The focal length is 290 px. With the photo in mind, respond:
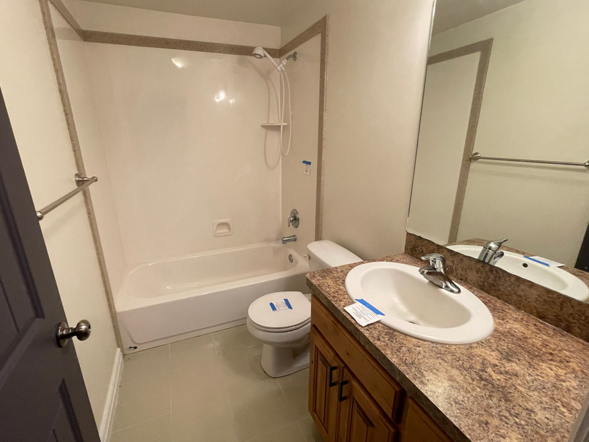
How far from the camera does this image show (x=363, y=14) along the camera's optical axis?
1479 mm

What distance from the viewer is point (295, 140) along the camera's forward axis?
7.68ft

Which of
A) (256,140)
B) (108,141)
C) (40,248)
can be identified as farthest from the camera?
(256,140)

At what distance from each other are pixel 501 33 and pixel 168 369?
2.29 metres

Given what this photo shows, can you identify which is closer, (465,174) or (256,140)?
(465,174)

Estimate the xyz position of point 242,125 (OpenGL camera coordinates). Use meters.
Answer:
(-0.47, 0.83, -2.49)

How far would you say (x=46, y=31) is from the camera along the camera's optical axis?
1199mm

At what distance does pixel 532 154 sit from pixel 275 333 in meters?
1.34

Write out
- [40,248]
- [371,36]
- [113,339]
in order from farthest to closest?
[113,339] > [371,36] > [40,248]

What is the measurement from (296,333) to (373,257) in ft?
2.00

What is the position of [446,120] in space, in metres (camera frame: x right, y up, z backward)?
(0.59, 0.39, -1.16)

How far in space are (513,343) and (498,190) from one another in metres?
0.49

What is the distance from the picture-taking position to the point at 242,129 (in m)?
2.50

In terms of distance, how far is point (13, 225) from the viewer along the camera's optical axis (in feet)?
1.67

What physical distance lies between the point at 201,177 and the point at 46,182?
1463 mm

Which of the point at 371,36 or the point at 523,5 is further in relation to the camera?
the point at 371,36

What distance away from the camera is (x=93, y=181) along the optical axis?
1.44m

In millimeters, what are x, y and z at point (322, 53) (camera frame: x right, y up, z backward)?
(167, 1063, -1841)

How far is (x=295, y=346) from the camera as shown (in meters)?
1.66

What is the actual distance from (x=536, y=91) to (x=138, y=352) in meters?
2.44

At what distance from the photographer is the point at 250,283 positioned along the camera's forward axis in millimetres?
2125

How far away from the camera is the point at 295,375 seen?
175cm

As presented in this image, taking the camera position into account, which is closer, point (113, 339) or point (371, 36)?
point (371, 36)
